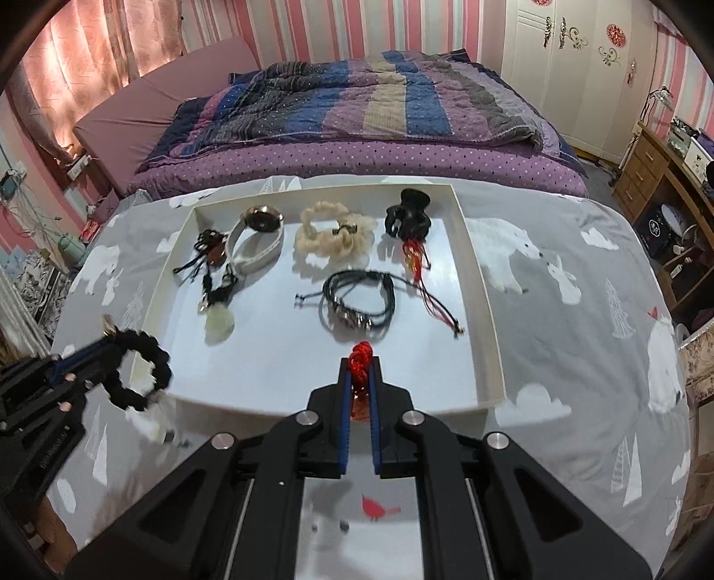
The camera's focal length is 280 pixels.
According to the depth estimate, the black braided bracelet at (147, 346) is 12.7 cm from the camera.
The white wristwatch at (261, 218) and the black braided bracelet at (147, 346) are 19.3 cm apart.
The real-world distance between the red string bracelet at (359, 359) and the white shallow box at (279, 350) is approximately 13.9 cm.
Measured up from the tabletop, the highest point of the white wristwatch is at 3.9 cm.
